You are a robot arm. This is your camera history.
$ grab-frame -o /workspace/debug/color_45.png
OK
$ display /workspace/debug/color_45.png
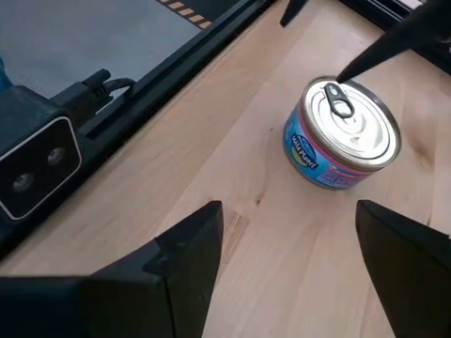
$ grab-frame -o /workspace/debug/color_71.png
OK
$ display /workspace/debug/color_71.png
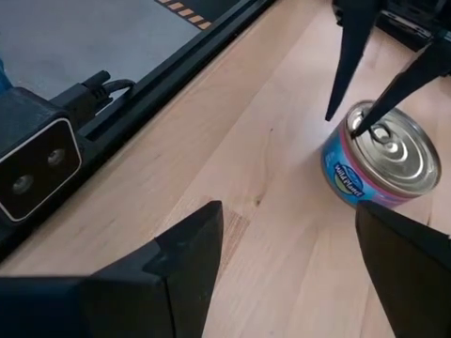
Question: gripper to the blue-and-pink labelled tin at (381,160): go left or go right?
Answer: right

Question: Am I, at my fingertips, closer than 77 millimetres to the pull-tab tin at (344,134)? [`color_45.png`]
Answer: nope

